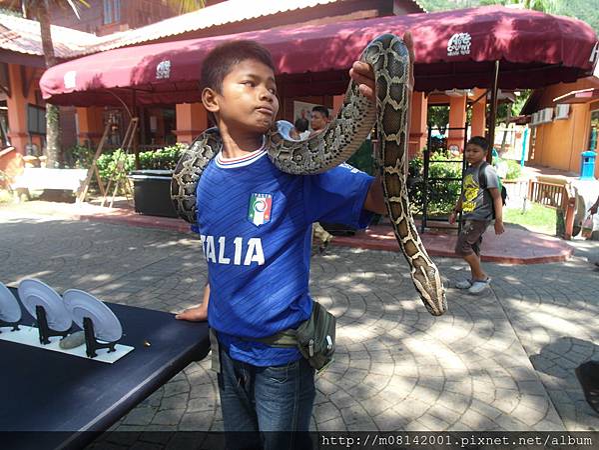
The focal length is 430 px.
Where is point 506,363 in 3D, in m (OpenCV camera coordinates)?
(1.79, 1.20, 3.76)

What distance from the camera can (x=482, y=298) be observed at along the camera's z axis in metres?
5.23

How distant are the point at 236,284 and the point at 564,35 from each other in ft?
20.3

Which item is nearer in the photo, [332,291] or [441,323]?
[441,323]

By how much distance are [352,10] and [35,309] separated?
11809 mm

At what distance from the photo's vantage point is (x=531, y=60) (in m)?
5.93

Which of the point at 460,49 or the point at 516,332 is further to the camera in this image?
the point at 460,49

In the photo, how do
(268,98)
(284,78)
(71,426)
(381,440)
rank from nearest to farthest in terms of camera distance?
1. (71,426)
2. (268,98)
3. (381,440)
4. (284,78)

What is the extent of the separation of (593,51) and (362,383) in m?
5.83

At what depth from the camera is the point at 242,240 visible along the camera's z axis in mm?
1770

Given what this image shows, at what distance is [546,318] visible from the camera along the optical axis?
4664mm

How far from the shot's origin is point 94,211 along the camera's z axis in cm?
1091

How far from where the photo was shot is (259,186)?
1786 millimetres

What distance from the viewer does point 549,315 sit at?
4738mm

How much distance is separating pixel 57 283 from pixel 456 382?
17.0 feet

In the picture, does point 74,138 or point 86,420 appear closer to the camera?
point 86,420

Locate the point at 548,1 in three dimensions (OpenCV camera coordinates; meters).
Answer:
(20.49, -18.35, 35.72)

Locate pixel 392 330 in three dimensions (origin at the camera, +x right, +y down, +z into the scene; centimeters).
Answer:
(94, 106, 438)

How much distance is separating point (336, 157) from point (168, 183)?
28.1ft

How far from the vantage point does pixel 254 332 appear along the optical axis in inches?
68.6

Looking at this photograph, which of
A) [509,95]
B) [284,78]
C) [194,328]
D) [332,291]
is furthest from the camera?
[509,95]

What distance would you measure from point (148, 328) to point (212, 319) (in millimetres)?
497

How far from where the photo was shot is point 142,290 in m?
5.53
